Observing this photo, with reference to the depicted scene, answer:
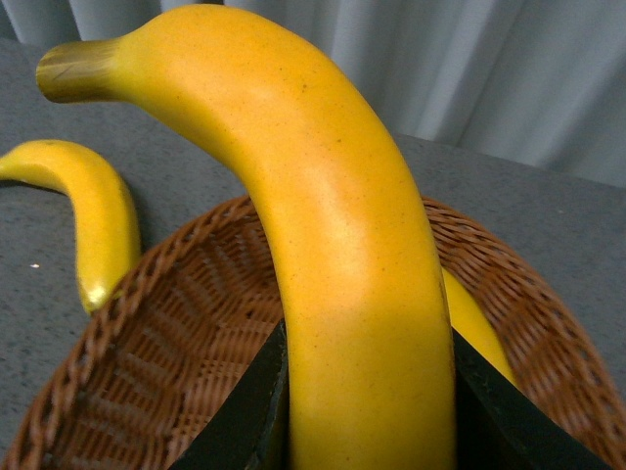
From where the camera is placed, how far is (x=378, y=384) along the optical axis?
0.07 metres

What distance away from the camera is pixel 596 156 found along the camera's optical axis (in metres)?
0.45

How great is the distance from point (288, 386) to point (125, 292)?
145mm

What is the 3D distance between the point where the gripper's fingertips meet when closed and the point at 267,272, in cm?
17.5

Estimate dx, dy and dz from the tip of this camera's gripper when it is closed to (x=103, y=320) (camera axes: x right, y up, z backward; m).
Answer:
(-0.108, -0.016, -0.083)

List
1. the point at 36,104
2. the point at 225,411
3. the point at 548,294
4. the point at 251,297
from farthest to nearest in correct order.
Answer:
the point at 36,104
the point at 251,297
the point at 548,294
the point at 225,411

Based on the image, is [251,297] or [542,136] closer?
[251,297]

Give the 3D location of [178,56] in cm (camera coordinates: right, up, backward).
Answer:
(-2.9, 3.9, -8.2)

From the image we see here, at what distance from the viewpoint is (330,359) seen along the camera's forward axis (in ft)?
0.22

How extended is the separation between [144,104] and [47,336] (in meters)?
0.21

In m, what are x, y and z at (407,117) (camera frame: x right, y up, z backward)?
(0.113, 0.147, -0.469)

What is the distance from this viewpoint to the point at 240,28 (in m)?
0.08

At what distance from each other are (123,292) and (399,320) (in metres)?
0.17

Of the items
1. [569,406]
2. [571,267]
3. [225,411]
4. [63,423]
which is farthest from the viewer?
[571,267]

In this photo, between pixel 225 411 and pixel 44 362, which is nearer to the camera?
pixel 225 411

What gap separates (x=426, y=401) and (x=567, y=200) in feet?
1.40

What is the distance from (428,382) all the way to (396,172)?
0.129 feet

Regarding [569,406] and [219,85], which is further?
[569,406]

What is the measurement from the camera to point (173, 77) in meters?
0.08

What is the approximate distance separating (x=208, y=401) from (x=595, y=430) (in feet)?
0.64

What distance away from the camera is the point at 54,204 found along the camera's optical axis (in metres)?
0.30

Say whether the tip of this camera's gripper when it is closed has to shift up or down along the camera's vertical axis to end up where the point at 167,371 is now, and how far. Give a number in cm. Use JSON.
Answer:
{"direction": "down", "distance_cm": 4.9}

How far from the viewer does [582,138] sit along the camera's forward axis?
1.429ft

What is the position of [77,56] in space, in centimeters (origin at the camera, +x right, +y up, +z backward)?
(-6.3, 4.9, -10.4)

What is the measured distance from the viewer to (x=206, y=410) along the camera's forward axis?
21.2cm

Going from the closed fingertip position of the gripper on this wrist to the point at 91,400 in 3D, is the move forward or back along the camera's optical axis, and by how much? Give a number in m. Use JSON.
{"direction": "forward", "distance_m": 0.069}

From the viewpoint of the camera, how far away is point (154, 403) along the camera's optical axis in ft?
0.66
